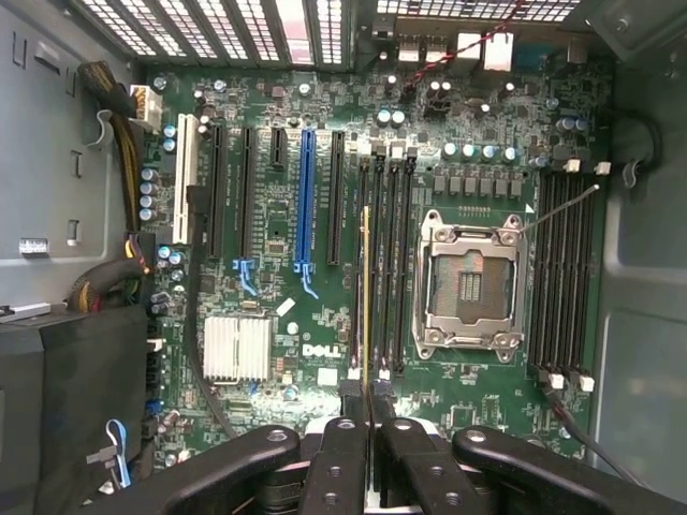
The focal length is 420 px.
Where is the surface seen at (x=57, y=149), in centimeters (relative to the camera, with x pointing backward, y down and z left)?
(-21.9, -5.9, 14.9)

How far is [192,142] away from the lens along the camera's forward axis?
0.28 m

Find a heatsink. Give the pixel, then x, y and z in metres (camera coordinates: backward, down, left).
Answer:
(238, 349), at (-0.291, 0.059, 0.071)

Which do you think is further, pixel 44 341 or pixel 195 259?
pixel 195 259

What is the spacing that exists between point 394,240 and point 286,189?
3.26 inches

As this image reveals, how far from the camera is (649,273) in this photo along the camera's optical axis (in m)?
0.25

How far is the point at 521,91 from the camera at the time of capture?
0.951ft

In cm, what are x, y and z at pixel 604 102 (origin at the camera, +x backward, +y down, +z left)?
(-29.0, -11.2, -18.2)

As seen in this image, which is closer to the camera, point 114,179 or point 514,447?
point 514,447

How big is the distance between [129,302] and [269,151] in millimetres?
135

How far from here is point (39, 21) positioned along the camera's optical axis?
0.658 feet

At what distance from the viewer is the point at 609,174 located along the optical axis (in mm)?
292

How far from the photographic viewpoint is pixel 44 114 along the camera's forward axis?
0.21 metres

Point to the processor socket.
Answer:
(469, 281)

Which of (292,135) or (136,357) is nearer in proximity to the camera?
(136,357)

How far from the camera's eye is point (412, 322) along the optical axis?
0.29m

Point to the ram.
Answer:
[365,290]

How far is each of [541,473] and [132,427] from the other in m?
0.25

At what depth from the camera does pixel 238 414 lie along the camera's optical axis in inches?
11.69

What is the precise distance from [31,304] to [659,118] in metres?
0.36
